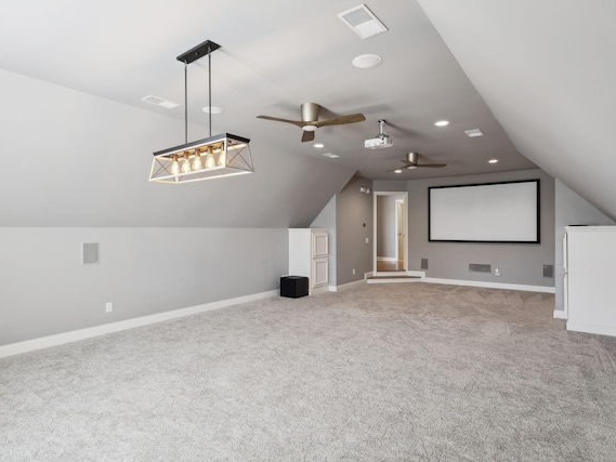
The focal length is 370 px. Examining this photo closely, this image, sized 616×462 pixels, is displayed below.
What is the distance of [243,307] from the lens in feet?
22.0

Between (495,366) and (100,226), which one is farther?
(100,226)

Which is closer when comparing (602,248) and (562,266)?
(602,248)

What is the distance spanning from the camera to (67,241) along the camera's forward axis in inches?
190

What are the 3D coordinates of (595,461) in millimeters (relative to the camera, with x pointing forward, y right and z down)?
(2305, 1785, 1429)

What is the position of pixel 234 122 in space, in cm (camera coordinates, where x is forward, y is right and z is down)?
(481, -95, -140)

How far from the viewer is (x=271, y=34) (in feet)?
8.77

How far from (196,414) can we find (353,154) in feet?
16.3

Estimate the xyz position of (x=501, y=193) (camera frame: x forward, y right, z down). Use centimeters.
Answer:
(886, 462, -90)

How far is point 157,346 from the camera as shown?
15.0 ft

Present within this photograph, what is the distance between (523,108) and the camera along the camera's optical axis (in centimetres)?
302

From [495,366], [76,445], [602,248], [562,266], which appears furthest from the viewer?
[562,266]

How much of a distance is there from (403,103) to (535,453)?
11.1 feet

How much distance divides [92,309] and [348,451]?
4138 mm

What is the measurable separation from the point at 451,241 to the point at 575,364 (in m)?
5.81

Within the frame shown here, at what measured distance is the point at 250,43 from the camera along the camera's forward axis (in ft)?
9.22

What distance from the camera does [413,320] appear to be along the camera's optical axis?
579cm

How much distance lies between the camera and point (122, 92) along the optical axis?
3710 millimetres

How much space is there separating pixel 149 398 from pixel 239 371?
0.89 m

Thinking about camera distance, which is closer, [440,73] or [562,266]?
[440,73]

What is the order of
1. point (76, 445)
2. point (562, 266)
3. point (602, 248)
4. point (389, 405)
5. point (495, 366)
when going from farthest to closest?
1. point (562, 266)
2. point (602, 248)
3. point (495, 366)
4. point (389, 405)
5. point (76, 445)

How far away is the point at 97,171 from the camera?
175 inches

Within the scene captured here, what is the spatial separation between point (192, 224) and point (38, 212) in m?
2.23
